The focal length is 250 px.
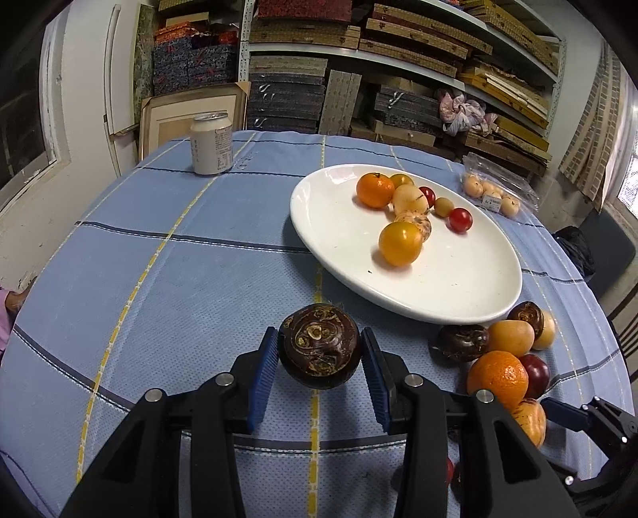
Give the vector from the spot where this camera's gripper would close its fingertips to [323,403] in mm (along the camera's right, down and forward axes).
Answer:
(2, 46, 4)

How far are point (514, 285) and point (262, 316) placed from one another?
0.231 meters

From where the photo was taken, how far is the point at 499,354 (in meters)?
0.123

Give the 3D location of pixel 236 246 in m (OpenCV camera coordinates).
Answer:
(-0.079, -0.023, 0.220)

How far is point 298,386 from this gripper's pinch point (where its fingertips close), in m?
0.040

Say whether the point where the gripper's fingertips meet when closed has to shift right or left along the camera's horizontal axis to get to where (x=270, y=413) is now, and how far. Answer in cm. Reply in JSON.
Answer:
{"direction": "left", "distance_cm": 2.9}

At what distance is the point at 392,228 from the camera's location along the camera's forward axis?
196mm

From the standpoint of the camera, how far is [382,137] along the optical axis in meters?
1.134

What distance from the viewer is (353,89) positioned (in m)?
1.002

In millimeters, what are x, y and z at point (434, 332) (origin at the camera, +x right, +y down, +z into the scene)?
(91, 49, 178)

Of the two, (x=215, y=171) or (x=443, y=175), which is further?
(x=443, y=175)

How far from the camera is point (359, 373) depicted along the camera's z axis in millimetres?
150

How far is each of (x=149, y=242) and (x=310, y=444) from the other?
232 millimetres

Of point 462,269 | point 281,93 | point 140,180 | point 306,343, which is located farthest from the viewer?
point 281,93

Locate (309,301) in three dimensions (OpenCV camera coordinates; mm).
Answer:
(-8, 23, 187)

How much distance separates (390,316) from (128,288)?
0.738ft

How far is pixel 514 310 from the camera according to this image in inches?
7.08

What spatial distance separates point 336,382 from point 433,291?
135 mm

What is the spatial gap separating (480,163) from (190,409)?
1.786ft

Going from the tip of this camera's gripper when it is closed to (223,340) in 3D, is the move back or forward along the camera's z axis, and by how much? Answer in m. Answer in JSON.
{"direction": "forward", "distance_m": 0.024}

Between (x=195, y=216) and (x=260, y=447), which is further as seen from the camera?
(x=195, y=216)

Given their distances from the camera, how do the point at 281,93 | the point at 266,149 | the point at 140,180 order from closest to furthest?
the point at 140,180 < the point at 266,149 < the point at 281,93

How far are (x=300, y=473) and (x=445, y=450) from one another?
9.7cm

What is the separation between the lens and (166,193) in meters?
0.274

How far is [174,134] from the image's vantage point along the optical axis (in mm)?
980

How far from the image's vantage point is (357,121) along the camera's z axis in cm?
125.1

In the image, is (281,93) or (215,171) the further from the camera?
(281,93)
